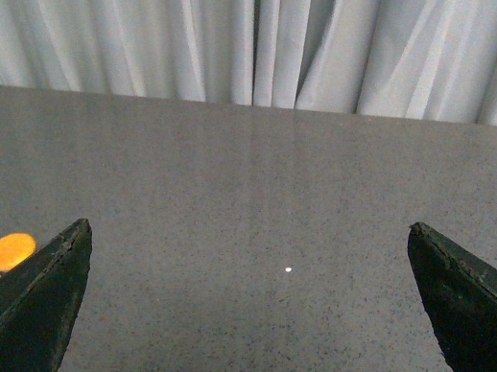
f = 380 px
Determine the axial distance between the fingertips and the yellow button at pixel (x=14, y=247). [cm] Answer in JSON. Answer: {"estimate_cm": 15.4}
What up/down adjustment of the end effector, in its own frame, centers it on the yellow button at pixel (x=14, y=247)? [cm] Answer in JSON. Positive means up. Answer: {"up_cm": -16.1}
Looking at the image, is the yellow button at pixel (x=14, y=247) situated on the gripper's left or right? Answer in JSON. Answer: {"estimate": "left"}
